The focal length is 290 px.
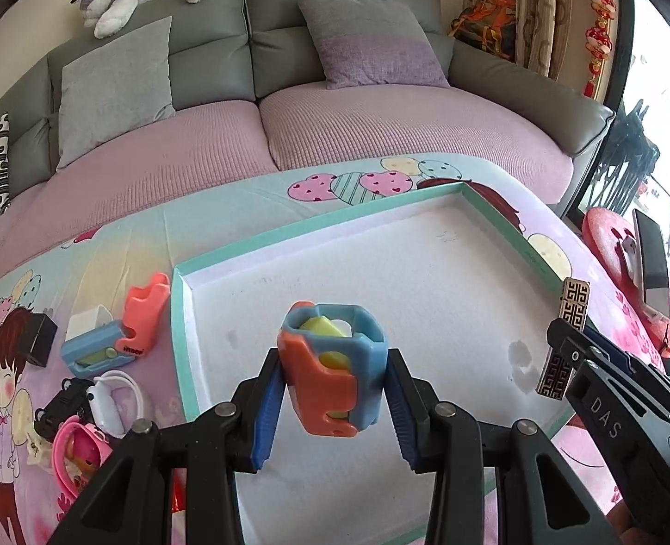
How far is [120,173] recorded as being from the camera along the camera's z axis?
38.9 cm

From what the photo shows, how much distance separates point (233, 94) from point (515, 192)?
79.8cm

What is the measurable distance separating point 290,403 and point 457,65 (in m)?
1.176

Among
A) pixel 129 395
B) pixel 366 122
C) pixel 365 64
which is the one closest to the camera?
pixel 129 395

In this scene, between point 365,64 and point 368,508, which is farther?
point 365,64

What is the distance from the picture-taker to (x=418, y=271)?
0.230m

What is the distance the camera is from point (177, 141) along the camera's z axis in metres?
0.456

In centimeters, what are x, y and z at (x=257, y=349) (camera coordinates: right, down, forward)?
(-5.4, 5.4, 18.8)

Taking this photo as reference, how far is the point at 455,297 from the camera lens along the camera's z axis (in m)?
0.213

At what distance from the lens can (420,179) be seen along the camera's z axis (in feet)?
1.053

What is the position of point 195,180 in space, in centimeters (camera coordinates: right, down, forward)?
(-20.1, -13.5, 36.4)

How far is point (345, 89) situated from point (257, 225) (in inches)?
21.75

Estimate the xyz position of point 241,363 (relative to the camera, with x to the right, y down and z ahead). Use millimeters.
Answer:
(-64, 63, 182)

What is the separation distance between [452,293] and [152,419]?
250 mm

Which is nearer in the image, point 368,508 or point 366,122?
point 368,508

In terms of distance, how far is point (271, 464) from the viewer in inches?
5.48

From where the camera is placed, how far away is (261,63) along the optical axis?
0.684 metres

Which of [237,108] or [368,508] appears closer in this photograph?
[368,508]

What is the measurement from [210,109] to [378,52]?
485 mm

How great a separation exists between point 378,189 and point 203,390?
261 mm

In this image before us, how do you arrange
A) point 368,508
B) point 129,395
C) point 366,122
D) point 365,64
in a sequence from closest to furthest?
point 368,508 < point 129,395 < point 366,122 < point 365,64

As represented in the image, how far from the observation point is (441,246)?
0.814 feet

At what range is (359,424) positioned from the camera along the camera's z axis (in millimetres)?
111
